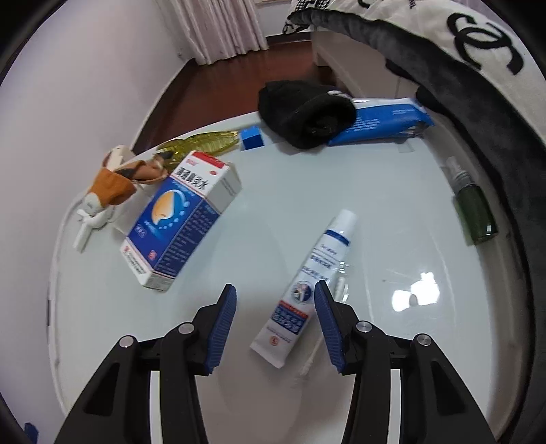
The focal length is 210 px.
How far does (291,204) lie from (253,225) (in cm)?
3.5

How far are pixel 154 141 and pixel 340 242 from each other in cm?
115.5

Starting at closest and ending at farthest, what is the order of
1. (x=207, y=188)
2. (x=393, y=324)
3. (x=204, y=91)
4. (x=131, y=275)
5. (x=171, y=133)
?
1. (x=393, y=324)
2. (x=207, y=188)
3. (x=131, y=275)
4. (x=171, y=133)
5. (x=204, y=91)

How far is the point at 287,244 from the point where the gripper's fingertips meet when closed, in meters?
0.040

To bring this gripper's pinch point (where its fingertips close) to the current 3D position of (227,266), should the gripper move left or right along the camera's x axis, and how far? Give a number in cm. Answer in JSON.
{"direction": "left", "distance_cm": 3.7}

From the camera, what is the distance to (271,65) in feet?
3.381

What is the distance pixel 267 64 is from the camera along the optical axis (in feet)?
3.438

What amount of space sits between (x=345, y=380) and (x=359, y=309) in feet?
0.168

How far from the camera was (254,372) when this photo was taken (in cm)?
12.3

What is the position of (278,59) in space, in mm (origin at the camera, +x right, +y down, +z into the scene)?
(21, -1207, 1055)

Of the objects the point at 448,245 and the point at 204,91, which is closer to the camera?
the point at 448,245

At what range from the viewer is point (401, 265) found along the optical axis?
0.131 metres

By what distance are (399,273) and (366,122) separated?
0.440 feet

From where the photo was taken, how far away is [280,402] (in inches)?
4.38

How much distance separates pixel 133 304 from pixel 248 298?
0.118 m

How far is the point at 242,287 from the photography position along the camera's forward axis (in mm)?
148

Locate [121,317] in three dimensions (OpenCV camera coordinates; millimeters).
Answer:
(-152, 79, 155)

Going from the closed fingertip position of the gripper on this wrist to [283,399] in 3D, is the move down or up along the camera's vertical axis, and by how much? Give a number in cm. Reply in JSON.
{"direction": "down", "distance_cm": 7.5}

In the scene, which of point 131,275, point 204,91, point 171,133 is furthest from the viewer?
point 204,91

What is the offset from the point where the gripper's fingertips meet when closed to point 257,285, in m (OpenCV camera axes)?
(-0.013, -0.002, 0.017)

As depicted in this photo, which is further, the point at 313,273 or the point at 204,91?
the point at 204,91

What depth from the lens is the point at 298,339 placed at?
128mm

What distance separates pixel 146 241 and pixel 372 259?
170mm

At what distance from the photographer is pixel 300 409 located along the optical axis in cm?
10.7

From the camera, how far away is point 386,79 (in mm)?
336

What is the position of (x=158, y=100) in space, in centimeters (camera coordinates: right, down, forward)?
(-69.1, -81.1, 90.7)
